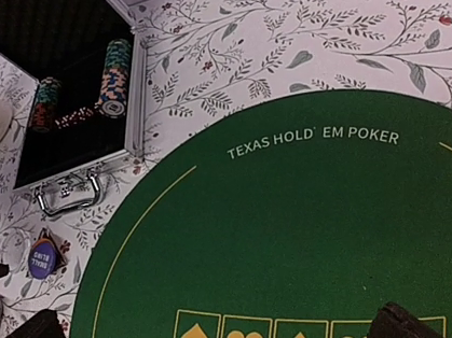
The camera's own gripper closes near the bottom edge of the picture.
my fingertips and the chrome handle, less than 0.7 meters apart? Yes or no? Yes.
